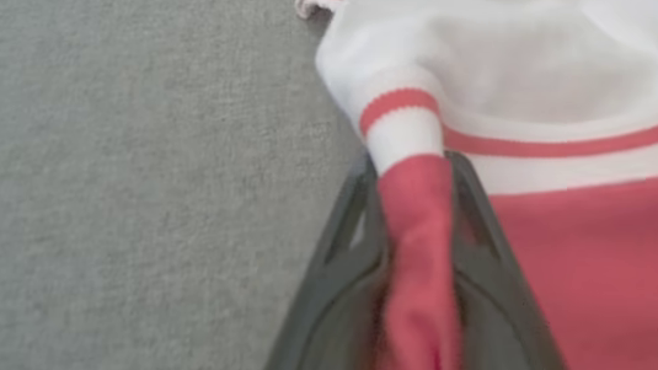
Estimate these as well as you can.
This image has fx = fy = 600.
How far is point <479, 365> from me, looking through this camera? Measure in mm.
69

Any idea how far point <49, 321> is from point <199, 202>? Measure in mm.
43

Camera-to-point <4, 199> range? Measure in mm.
177

